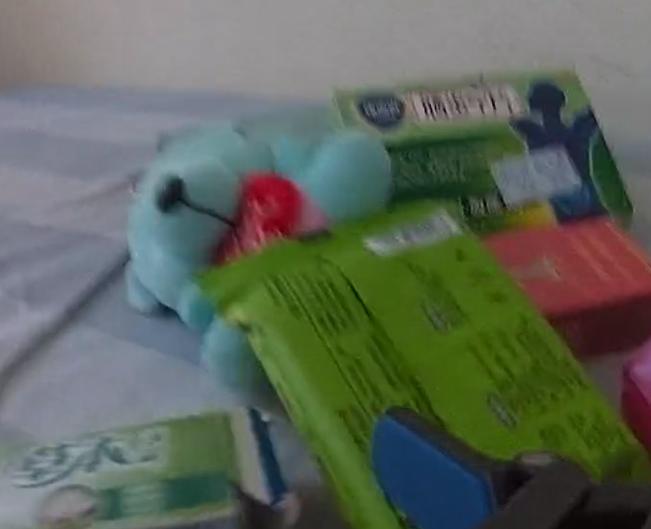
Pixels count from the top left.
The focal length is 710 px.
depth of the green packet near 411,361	17.8 cm.
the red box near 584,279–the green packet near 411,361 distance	9.3 cm.
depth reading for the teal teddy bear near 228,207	23.3 cm.
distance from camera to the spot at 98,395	23.3 cm.
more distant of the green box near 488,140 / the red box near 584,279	The green box.
